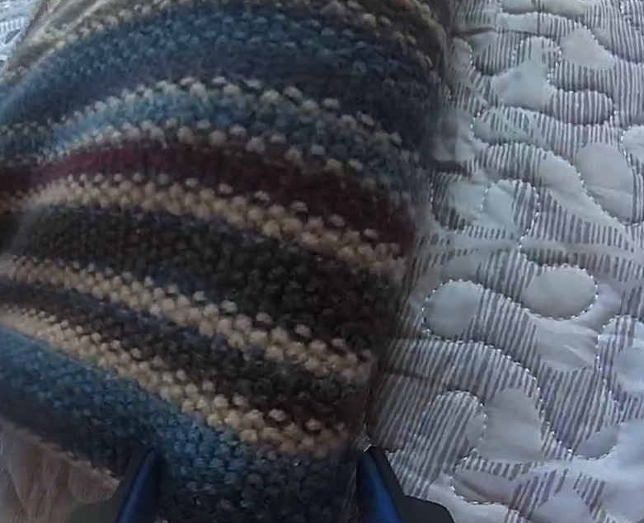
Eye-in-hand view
Along the camera's depth axis, how much farther is the point at [436, 96] than the point at [580, 406] (cm)?
About 3.8 cm.

Calculate the distance from the point at [436, 96] to the point at [242, 351]. Give it in cm.
About 9.7 cm.

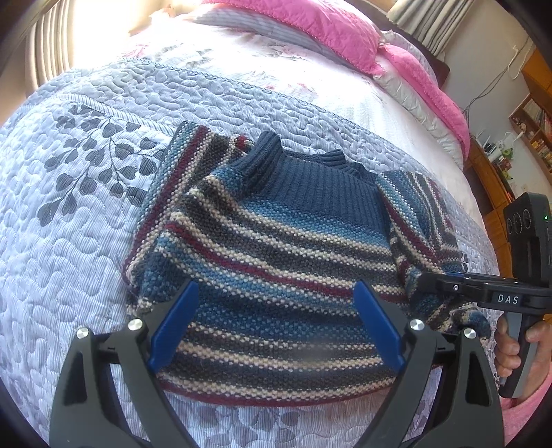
Along the camera's depth axis, how much farther is the point at [442, 324] than the point at [375, 336] (cm)?
About 5.6 cm.

Calculate the distance from the point at [271, 94] to the point at [245, 352]. Give it in cm.
About 36.0 cm.

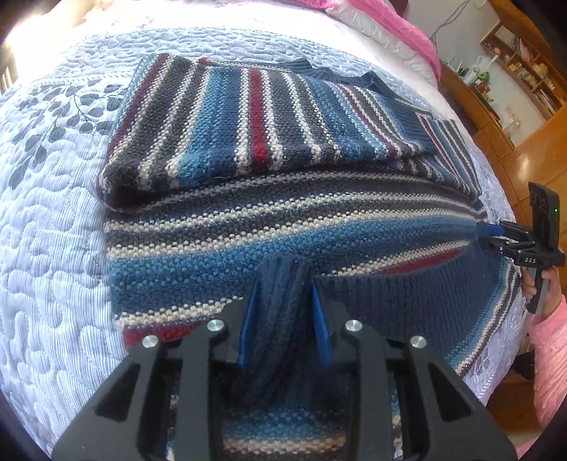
Calculate the distance from the point at [404, 318] to the point at [282, 238]. Give it in cm.
About 10.5 cm.

